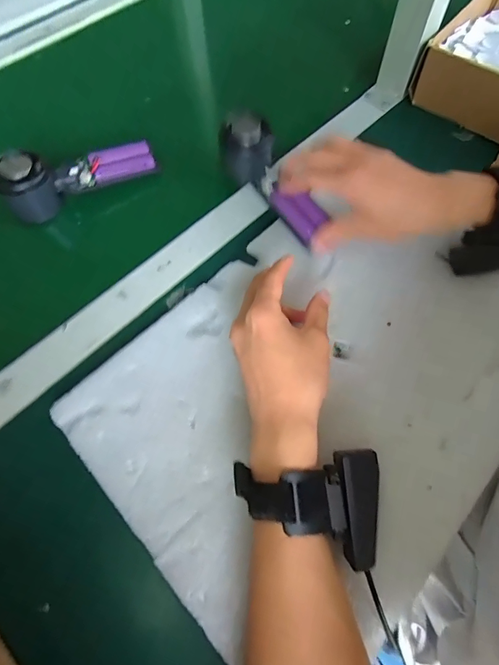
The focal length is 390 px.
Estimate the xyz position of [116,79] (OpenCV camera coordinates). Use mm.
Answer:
(-244, -467, 686)

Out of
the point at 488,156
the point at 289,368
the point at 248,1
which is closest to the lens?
the point at 289,368

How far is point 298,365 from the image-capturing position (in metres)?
0.270

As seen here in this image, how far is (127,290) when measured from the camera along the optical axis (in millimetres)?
379

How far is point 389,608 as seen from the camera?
0.279 metres

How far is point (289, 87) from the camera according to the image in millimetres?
900

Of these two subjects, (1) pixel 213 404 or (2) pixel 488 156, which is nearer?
(1) pixel 213 404

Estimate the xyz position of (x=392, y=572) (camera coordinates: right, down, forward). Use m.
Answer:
(0.102, 0.168, 0.288)

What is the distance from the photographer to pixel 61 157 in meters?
0.801

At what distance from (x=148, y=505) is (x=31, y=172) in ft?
1.078

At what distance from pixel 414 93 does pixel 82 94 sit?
0.580 metres

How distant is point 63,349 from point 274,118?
90.8 cm

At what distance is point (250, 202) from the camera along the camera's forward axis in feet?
1.295

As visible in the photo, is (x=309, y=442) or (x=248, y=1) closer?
(x=309, y=442)

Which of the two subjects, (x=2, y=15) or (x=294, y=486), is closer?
(x=294, y=486)

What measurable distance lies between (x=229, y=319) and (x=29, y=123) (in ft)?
2.252

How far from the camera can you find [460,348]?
1.113 ft

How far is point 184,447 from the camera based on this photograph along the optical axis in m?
0.316

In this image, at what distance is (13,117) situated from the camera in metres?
0.725

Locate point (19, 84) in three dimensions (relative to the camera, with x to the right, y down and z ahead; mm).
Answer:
(-413, -446, 675)

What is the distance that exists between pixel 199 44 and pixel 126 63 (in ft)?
0.486

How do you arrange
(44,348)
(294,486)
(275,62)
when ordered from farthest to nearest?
1. (275,62)
2. (44,348)
3. (294,486)

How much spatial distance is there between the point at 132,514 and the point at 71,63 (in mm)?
713
